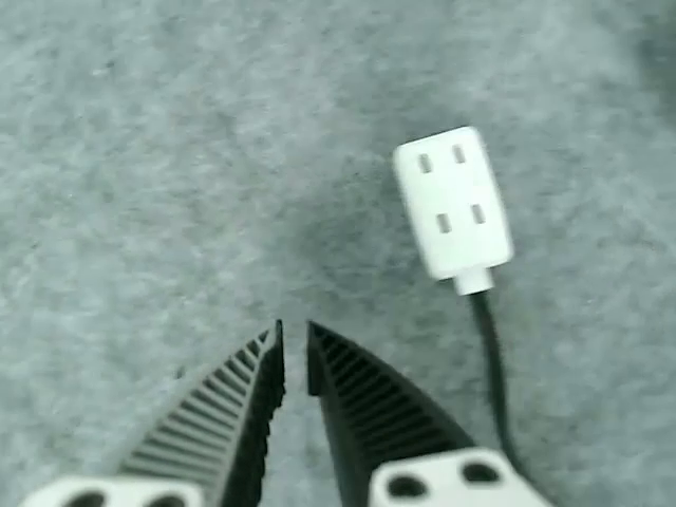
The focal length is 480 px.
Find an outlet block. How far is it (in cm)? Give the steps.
Position in the image: (454, 202)
Edge pixels: (434, 136), (471, 268)
Size in the image = √((471 − 434)² + (268 − 136)²) = 137 px
True size ≈ 4.3 cm
Depth = focal length × true size ÷ size in the image = 480 × 4.3 ÷ 137 = 15.1 cm
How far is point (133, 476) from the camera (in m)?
0.074
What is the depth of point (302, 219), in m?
0.159
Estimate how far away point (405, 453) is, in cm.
7.9
